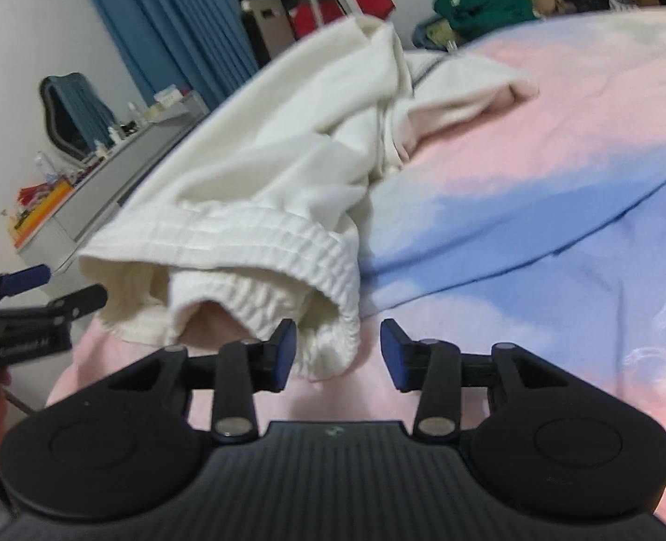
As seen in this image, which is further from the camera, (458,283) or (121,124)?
(121,124)

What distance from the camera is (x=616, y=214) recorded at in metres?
0.159

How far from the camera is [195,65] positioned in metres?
1.562

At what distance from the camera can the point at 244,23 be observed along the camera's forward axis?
31.29 inches

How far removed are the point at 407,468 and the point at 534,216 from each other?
193 millimetres

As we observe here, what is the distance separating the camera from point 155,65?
1.571 m

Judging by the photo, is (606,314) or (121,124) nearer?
(606,314)

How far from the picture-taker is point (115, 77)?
4.961 ft

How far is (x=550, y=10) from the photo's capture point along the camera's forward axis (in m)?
0.890

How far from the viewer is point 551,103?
0.280m

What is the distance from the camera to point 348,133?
0.305m

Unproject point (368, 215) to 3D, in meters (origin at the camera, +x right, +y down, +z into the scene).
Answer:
(0.031, -0.048, 0.300)

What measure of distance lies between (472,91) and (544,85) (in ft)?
0.380

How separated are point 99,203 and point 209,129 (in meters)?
1.068

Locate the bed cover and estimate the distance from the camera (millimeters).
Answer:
[540,189], 215 millimeters

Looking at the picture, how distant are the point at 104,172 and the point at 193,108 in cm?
69.6

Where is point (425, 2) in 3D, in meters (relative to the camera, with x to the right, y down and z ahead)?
(0.431, -1.241, 1.215)

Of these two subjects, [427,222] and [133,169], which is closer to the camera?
[427,222]
